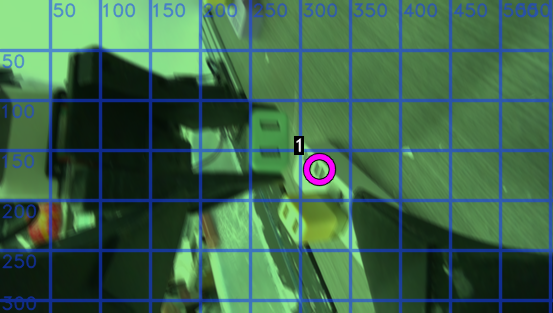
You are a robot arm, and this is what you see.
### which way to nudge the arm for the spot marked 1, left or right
right

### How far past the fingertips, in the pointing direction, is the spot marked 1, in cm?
8.5 cm

